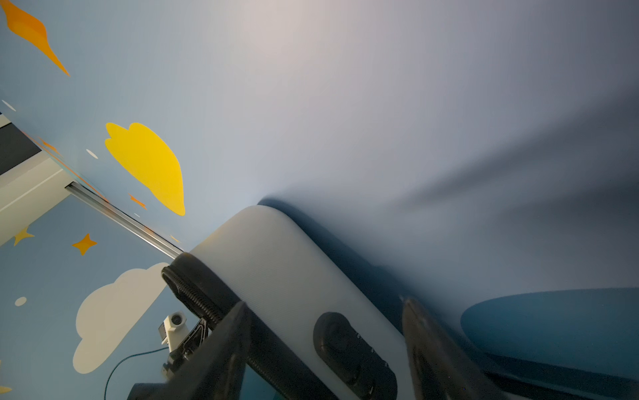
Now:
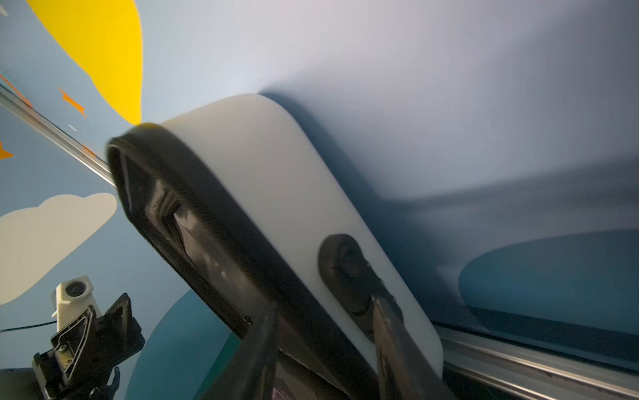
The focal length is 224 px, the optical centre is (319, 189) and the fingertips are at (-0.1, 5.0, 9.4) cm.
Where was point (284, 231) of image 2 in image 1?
[285, 316]
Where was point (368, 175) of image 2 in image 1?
[357, 249]
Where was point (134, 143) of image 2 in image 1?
[177, 274]
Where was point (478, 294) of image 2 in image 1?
[486, 341]
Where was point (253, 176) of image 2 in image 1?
[260, 277]
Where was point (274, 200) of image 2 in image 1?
[277, 292]
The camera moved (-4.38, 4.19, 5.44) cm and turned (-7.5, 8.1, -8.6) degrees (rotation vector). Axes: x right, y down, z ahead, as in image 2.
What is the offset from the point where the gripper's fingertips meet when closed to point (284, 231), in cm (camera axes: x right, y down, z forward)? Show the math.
In image 1: (285, 316)
Lens distortion: small, but non-square pixels can throw off triangulation
Depth ~ 12.8 cm
Right of the camera = (x - centre x) * depth / focal length = (284 - 319) * 12.8 / 224 = -2.0 cm
Down from the camera = (y - centre y) * depth / focal length = (231 - 189) * 12.8 / 224 = 2.4 cm
Offset = (right, down, depth) - fingertips = (-2.0, 2.4, 12.8) - (-0.1, 5.0, 9.4) = (-1.9, -2.6, 3.4) cm
Would closing now pinch that exact spot? no
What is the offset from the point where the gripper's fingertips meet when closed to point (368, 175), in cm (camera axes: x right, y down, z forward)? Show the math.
In image 1: (357, 249)
Lens distortion: small
Corrected for the turn = (357, 249) rotated by (7.5, -8.1, 8.6) degrees = (318, 220)
Shift in x = 318 - 368 = -50 px
Pixels from centre = 318 - 319 = -1 px
Depth = (focal length * move right - pixels from centre * move ahead) / shift = (224 * (-4.38) - (-1) * 5.44) / (-50) = (-981.12 - (-5.44)) / (-50) = -975.68 / (-50) = 19.5 cm
Right of the camera = (x - centre x) * depth / focal length = (368 - 319) * 19.5 / 224 = 4.3 cm
Down from the camera = (y - centre y) * depth / focal length = (175 - 189) * 19.5 / 224 = -1.2 cm
Offset = (right, down, depth) - fingertips = (4.3, -1.2, 19.5) - (-0.1, 5.0, 9.4) = (4.4, -6.2, 10.1) cm
Would closing now pinch that exact spot? no
